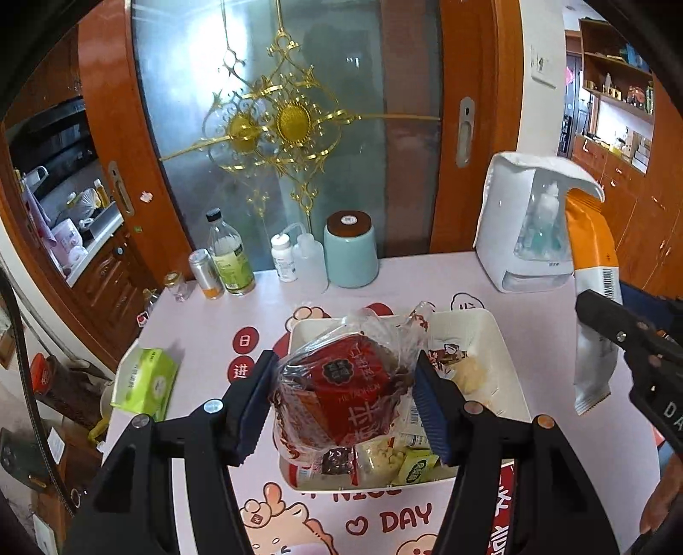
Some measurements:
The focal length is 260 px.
Give me the range from the camera to the white bin at pixel x=494, y=363. Roughly 34.1 centimetres.
Find the depth of the teal canister at pixel x=350, y=252. Roughly 48.6 centimetres.
Please estimate how far the white squeeze bottle at pixel x=310, y=265 lies from the can at pixel x=205, y=273. Roughly 23.2 centimetres.
camera to the can at pixel x=205, y=273 distance pls Roughly 51.2 centimetres.
How much further from the camera does point x=354, y=283 appear to be than the green tissue box at pixel x=145, y=380? Roughly 20.4 centimetres.
Identify the one closer to the camera: the white appliance at pixel x=529, y=226 or point x=456, y=254. The white appliance at pixel x=529, y=226.
Camera-wise, point x=483, y=396 or the white squeeze bottle at pixel x=310, y=265, which is closer? Point x=483, y=396.
How much more distant than point x=137, y=343 is point x=422, y=127? Roughly 8.8 centimetres.
